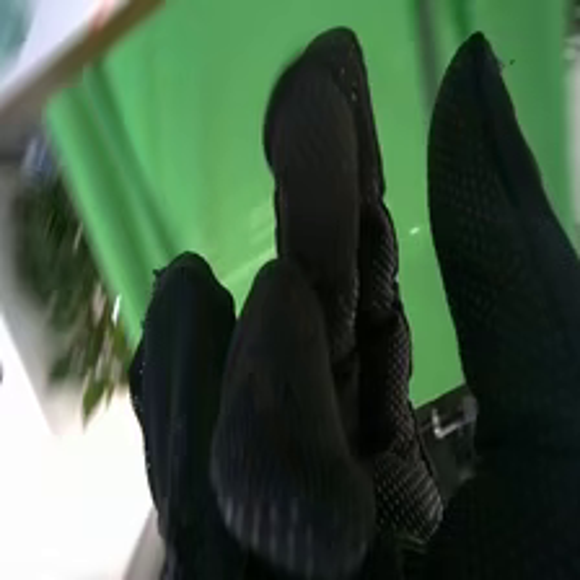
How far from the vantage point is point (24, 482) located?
7.355 feet

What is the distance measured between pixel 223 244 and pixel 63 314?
196.5 cm

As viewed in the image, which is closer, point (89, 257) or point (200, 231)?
point (200, 231)

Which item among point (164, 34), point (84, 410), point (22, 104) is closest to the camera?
point (22, 104)

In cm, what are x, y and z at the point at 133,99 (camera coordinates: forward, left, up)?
(114.8, 63.0, 41.8)

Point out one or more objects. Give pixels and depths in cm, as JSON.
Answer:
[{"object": "green curtain", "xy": [195, 143], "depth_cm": 118.7}]

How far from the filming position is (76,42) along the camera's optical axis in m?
0.296

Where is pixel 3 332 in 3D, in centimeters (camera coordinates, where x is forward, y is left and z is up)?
(213.6, 212.3, -18.6)

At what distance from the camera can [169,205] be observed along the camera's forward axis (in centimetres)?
122.5

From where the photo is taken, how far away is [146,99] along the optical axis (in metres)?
1.148

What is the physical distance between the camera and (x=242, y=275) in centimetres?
129.3

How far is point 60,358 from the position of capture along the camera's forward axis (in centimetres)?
233.1

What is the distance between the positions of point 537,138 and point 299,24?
97.8cm

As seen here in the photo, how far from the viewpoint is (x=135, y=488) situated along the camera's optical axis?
2.506 m

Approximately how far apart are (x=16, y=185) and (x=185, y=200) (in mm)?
2041

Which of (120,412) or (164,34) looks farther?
(120,412)

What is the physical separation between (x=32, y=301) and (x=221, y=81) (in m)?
2.261

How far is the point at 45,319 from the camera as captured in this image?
2391mm
